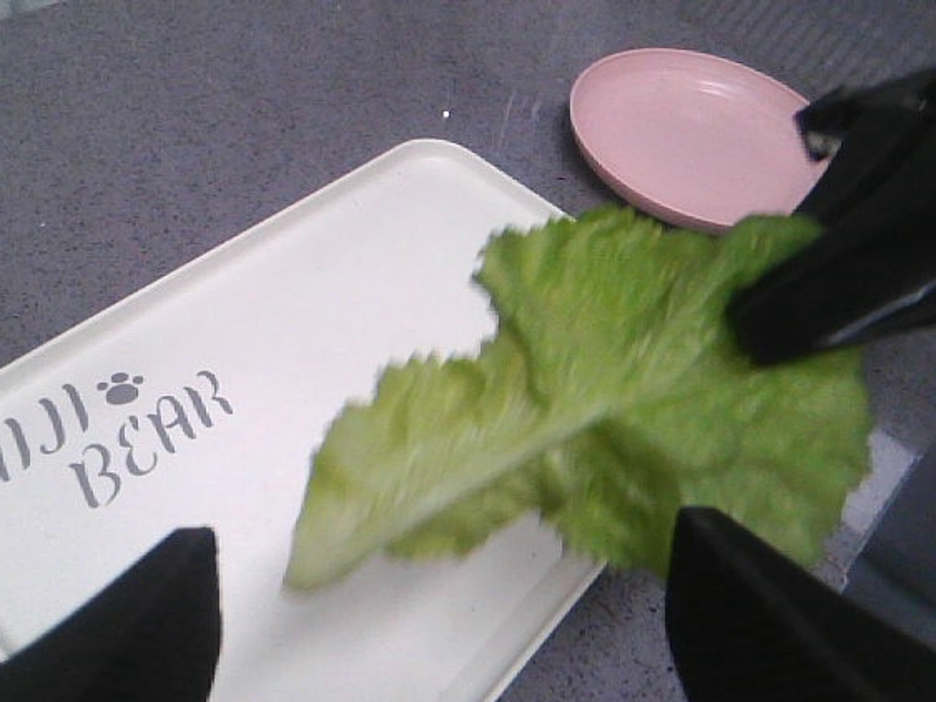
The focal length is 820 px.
Would a 200 mm advance of the TCP along its approach vector fall short of the leaf? Return a boolean. -> False
Tell me whether the jaws would still fall short of the tray once pushed 700 mm along their axis. Return a boolean. -> False
Is the tray found on the right side of the jaws from the camera's view? Return a boolean. -> False
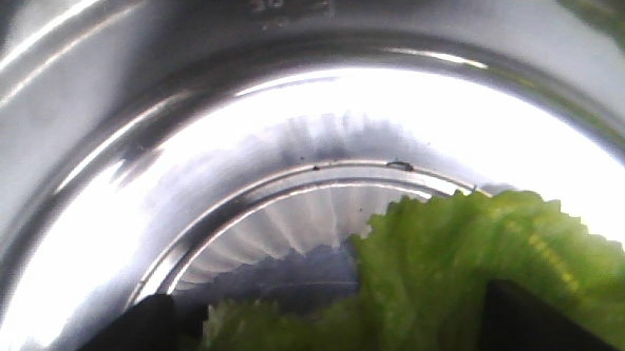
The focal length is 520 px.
Is the lettuce leaf at [422, 309] found on the right side of the jaws from the camera's view? Return a boolean. -> True
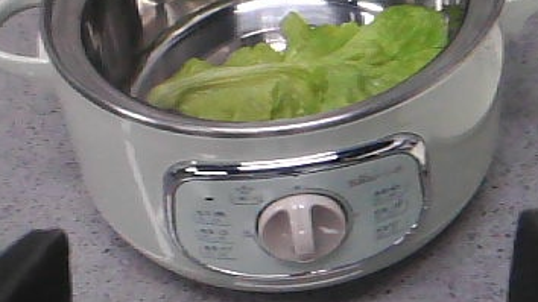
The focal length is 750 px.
Is the single lettuce leaf found on the right side of the jaws from the camera's view? Return a boolean. -> True
